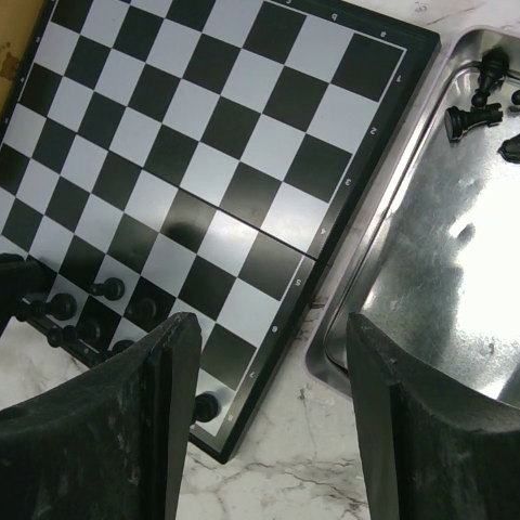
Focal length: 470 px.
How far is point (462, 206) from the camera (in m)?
0.26
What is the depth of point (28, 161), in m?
0.35
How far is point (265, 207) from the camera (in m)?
0.28
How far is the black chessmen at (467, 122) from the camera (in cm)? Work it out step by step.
Real size ≈ 2.9 cm
Edges: (445, 124), (501, 120)
Apparent size = √((501 - 445)² + (124 - 120)²) = 56 px
Distance = focal length × real size / apparent size = 470 × 2.9 / 56 = 24.3 cm
